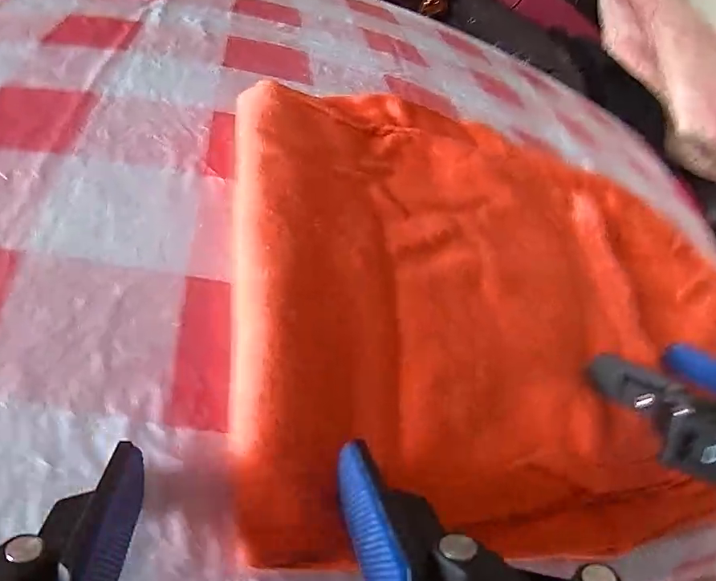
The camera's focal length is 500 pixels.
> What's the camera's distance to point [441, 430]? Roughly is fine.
160 mm
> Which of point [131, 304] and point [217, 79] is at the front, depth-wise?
Point [131, 304]
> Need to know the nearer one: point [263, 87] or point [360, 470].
Point [360, 470]
